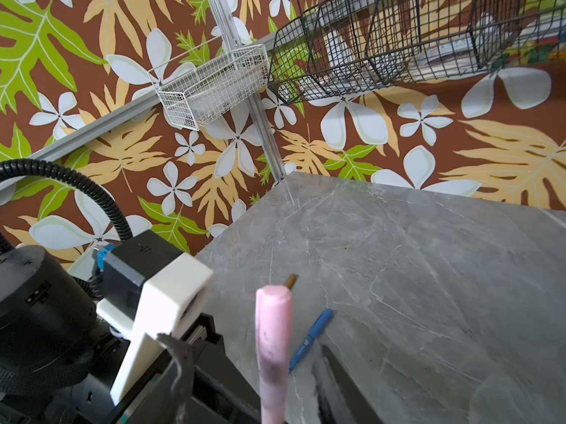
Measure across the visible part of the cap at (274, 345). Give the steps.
True size ≈ 1.3 cm
Opposite edges: (256, 345), (289, 346)
Size in pixels = √((289 - 256)² + (346 - 345)²) = 33 px
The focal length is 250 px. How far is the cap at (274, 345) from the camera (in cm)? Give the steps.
Depth = focal length · true size / size in pixels = 250 · 1.3 / 33 = 9.8 cm
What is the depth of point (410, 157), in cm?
56.0
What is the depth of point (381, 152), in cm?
60.7
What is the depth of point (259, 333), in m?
0.098
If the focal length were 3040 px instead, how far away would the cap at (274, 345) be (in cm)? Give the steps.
Depth = focal length · true size / size in pixels = 3040 · 1.3 / 33 = 119.8 cm
